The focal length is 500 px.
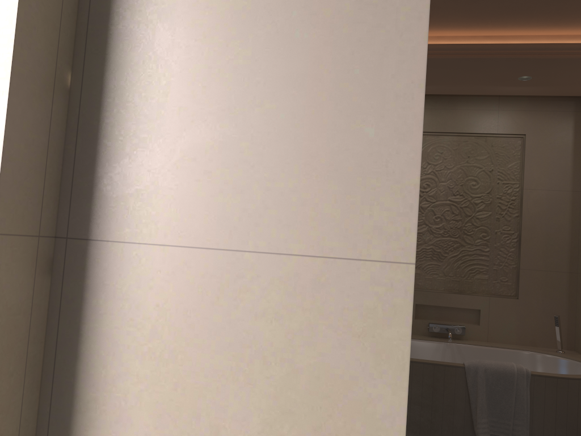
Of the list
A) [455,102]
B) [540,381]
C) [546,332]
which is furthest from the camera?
[455,102]

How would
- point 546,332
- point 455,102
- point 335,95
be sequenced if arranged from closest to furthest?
point 335,95 → point 546,332 → point 455,102

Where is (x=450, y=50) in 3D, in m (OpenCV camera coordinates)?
(1.05, -1.10, 3.30)

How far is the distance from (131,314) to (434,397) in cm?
280

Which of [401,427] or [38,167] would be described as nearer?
[401,427]

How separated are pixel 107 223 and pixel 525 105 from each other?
413cm

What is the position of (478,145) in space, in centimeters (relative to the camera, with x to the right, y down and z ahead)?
(155, -60, 415)

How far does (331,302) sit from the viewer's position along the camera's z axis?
61 centimetres

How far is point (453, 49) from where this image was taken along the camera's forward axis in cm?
329

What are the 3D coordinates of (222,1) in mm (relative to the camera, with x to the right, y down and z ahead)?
(-91, -286, 667)

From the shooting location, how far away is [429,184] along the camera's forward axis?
4.20m

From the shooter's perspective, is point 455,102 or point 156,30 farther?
point 455,102

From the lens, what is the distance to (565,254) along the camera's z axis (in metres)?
3.95

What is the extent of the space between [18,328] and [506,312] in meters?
3.99

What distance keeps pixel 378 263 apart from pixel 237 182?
205 mm

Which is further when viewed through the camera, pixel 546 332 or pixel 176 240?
pixel 546 332

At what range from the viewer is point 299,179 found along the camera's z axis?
24.8 inches

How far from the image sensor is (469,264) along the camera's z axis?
13.4 ft

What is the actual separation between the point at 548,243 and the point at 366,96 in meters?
3.90

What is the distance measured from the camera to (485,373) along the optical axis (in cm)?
297

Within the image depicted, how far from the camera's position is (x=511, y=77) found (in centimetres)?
359

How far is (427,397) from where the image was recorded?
3.06m

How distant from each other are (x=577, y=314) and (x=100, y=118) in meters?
4.13
